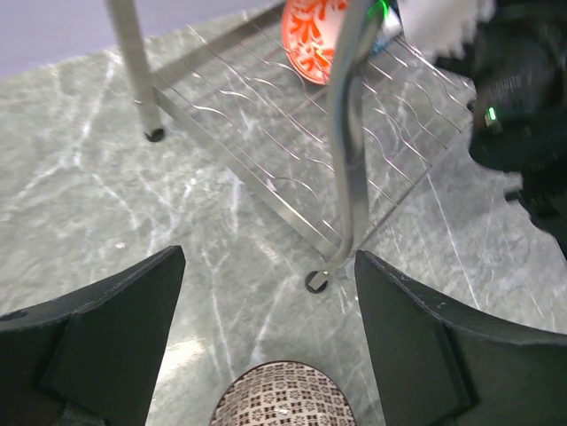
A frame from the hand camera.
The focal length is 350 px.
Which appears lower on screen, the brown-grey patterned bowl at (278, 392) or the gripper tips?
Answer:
the brown-grey patterned bowl at (278, 392)
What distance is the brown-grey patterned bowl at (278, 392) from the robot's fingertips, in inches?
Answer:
6.7 inches
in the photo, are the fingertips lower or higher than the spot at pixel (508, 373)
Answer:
higher
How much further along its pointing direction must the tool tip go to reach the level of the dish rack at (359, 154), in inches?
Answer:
2.8 inches
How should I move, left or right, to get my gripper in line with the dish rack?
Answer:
right
